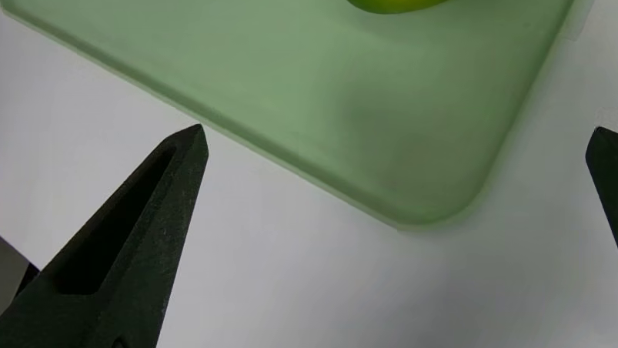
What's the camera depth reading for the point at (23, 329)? 70 millimeters from the camera.
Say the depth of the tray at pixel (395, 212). Approximately 241 millimeters.
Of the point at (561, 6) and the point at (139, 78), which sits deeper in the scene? The more distant is the point at (139, 78).
